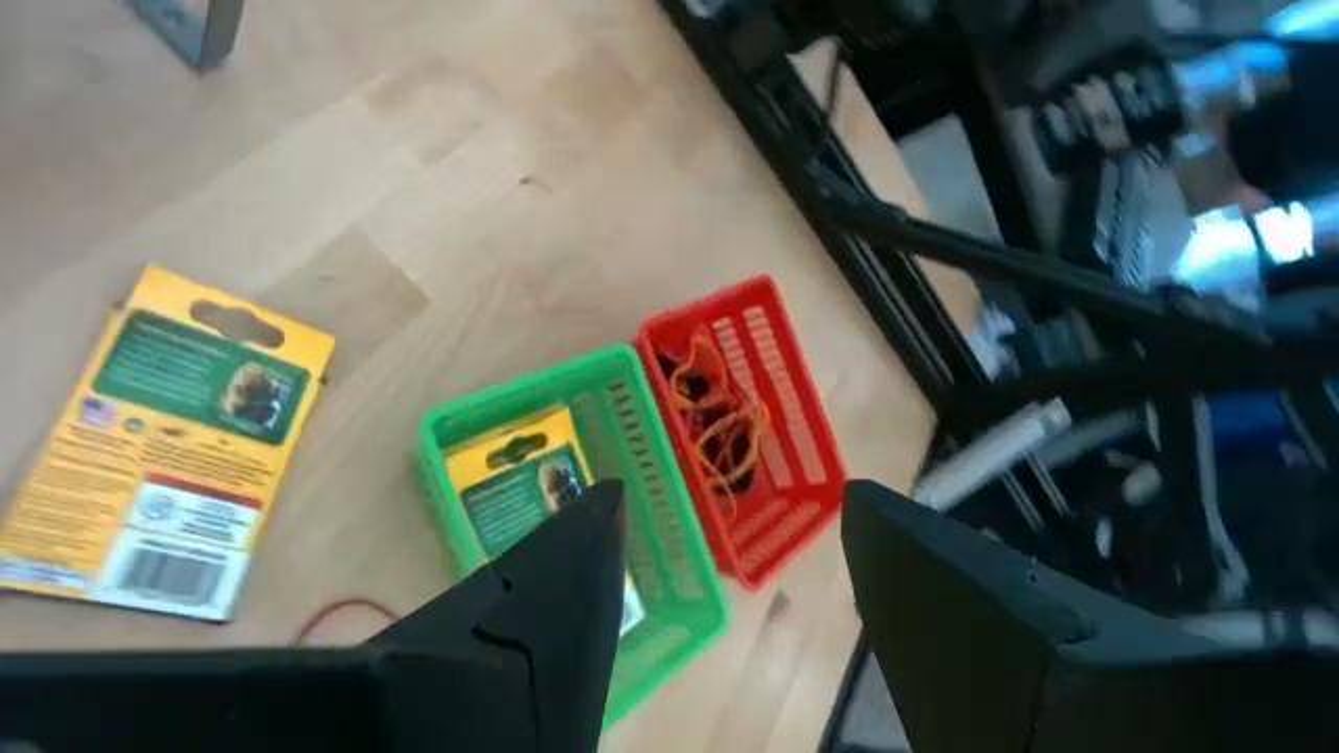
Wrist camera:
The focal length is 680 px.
Judged by distance to the camera, the barcode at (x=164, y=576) versus the green basket at (x=597, y=383) is closer.
Vertical direction in the photo, the green basket at (x=597, y=383) to the barcode: down.
If the robot picked up the barcode, it would carry it to the green basket at (x=597, y=383) by moving it to the right in the frame.
To reach the green basket at (x=597, y=383), the green label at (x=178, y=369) would have to move horizontally in the image, toward the right.
Considering only the image's vertical axis, the way the barcode lies from the green label is down.
